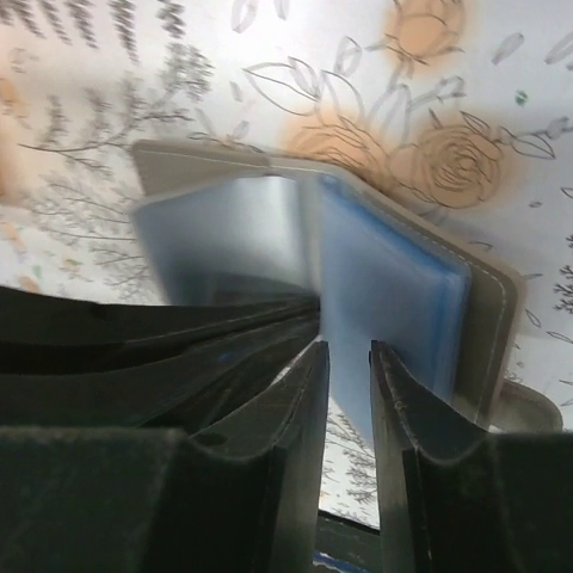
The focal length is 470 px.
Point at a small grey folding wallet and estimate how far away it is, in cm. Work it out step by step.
Pixel: (230, 221)
Edge pixels: (140, 175), (560, 426)
Apparent size = √((560 - 140)² + (426 - 175)²) = 489 px
True size ≈ 19.4 cm
Distance = focal length × true size / apparent size = 470 × 19.4 / 489 = 18.6 cm
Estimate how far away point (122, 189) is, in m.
0.20
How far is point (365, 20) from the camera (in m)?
0.13
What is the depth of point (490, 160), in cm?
13.5
